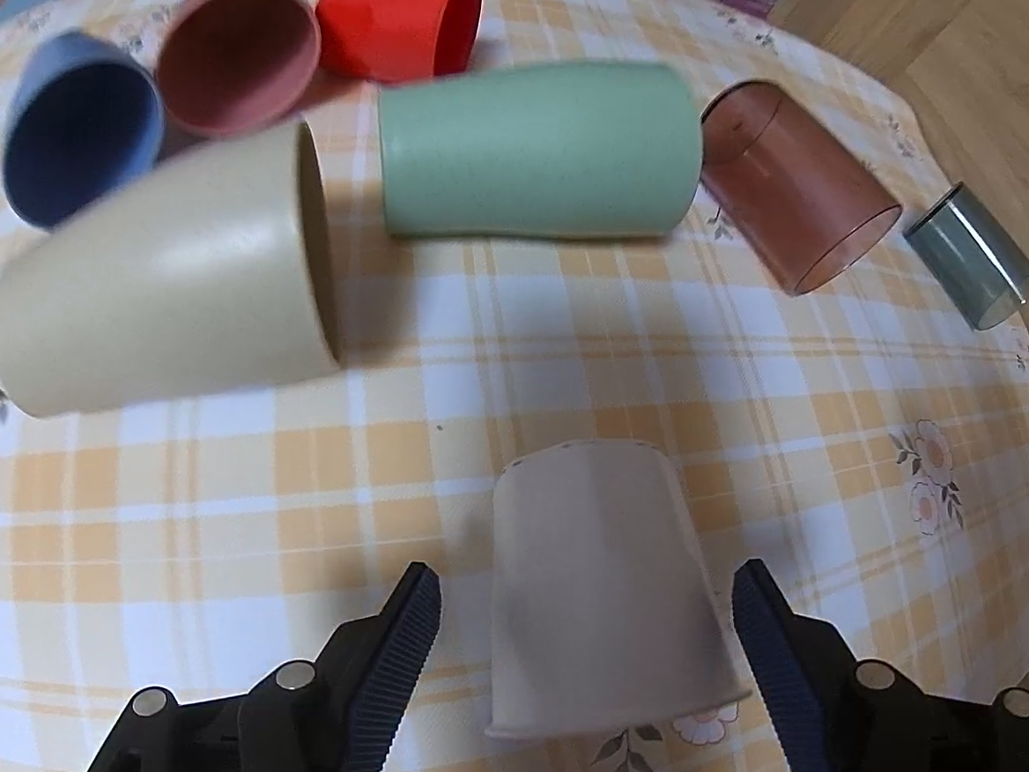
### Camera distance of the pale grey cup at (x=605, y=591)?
Approximately 11.2cm.

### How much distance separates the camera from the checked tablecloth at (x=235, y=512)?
About 13.5cm.

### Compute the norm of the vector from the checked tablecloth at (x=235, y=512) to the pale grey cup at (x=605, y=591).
It comes to 10.9cm.

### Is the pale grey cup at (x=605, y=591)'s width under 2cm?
no

